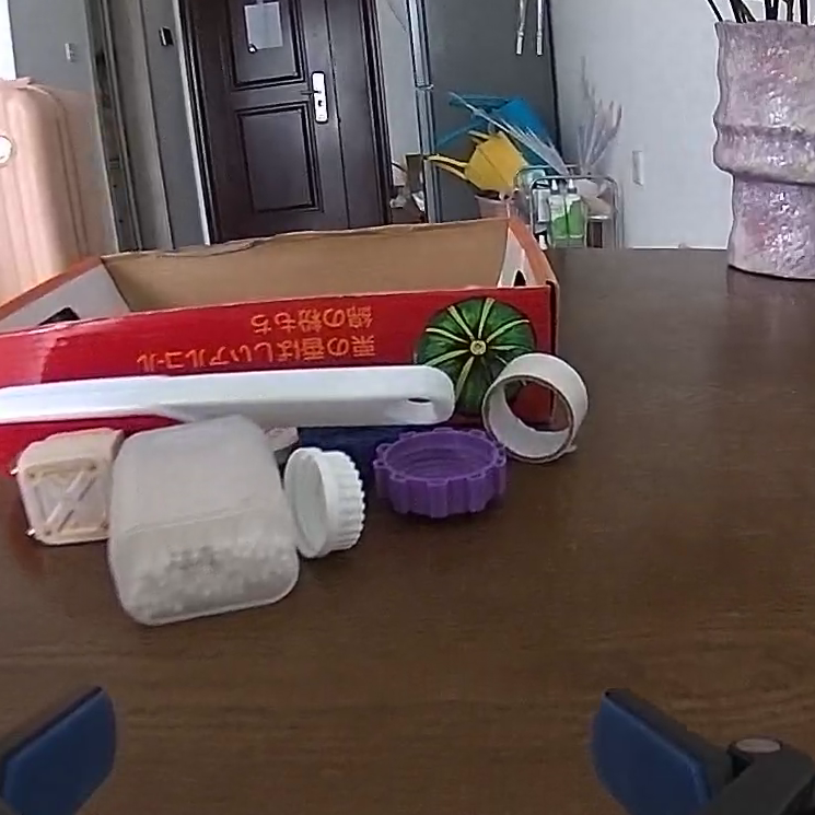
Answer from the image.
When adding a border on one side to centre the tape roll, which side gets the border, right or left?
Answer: Right.
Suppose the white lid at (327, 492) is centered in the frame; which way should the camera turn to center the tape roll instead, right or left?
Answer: Right.
